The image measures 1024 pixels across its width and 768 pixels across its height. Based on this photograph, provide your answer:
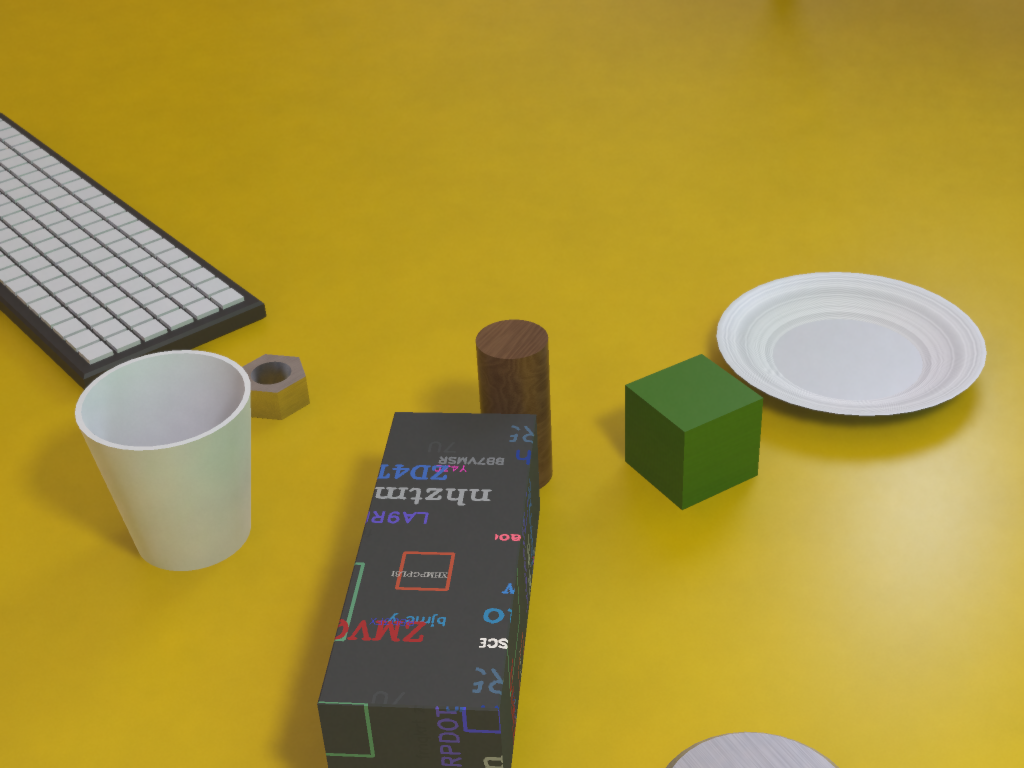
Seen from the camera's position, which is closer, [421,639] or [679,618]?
[421,639]

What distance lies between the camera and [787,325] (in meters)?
0.897

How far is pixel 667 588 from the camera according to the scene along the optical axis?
711 millimetres

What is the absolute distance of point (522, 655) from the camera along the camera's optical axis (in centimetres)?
66.9

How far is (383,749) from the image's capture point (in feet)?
1.919

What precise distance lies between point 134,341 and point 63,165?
0.287 m

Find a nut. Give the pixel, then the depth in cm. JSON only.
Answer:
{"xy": [277, 386], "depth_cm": 83.9}

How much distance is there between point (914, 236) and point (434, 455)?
1.500 ft

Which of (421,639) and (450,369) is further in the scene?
(450,369)

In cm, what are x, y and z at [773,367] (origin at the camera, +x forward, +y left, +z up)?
(86.0, -16.0, 1.0)

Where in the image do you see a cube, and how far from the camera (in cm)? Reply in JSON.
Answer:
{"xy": [692, 430], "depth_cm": 73.3}

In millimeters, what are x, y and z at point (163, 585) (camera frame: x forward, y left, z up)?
(729, 180, -104)

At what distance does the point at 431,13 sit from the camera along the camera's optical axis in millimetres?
1409

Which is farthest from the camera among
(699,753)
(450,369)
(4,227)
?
(4,227)

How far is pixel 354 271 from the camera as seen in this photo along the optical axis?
38.94 inches

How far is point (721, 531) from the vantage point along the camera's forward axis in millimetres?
745

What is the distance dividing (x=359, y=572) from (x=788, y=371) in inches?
13.30

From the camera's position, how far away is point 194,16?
1.431m

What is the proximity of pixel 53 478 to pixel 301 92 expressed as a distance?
55.3 cm
